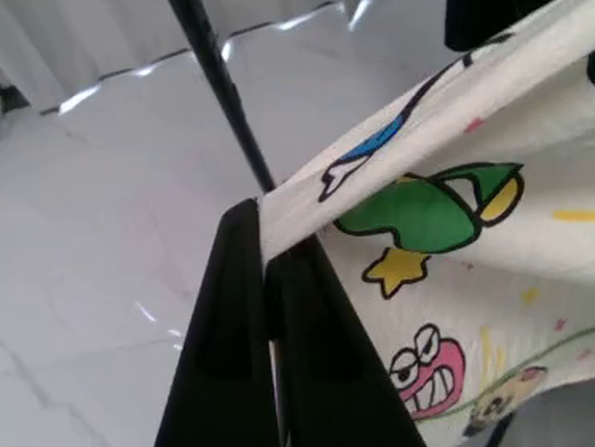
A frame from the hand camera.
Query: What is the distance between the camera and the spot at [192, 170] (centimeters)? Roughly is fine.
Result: About 133 centimeters.
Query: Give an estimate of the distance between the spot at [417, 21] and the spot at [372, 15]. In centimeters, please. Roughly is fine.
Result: About 12 centimeters.
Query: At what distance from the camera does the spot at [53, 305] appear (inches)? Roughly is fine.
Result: About 47 inches.
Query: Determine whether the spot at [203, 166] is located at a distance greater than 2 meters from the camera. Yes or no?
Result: No.
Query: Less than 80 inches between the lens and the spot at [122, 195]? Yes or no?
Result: Yes.
